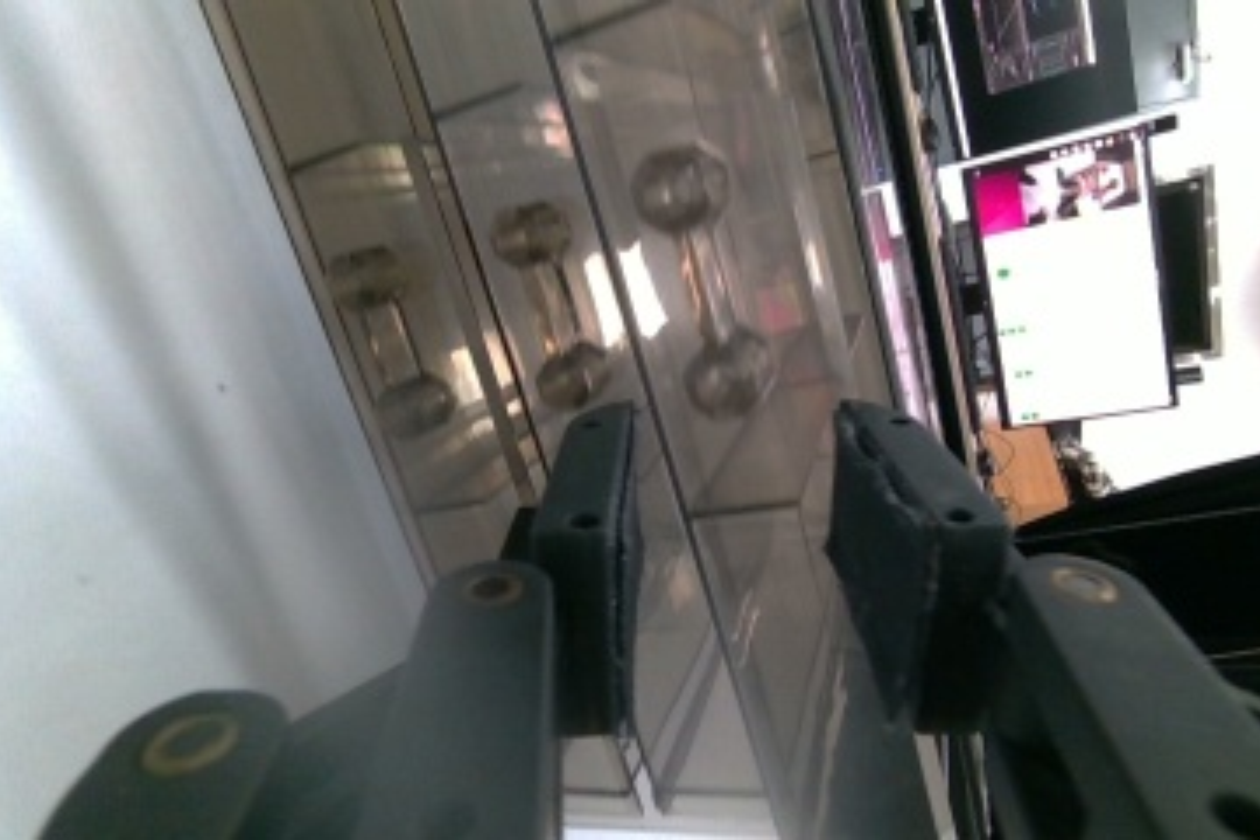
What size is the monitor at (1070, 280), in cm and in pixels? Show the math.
True size ≈ 54.3 cm
Edges: (1053, 143), (1088, 414)
Size in pixels = √((1088 − 1053)² + (414 − 143)²) = 273 px
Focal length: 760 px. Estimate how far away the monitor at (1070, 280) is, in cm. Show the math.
Depth = focal length × true size ÷ size in pixels = 760 × 54.3 ÷ 273 = 151.2 cm
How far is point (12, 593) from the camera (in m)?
0.097
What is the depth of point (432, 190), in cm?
13.3
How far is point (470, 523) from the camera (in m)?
0.154
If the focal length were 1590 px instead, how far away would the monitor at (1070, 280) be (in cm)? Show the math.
Depth = focal length × true size ÷ size in pixels = 1590 × 54.3 ÷ 273 = 316.3 cm
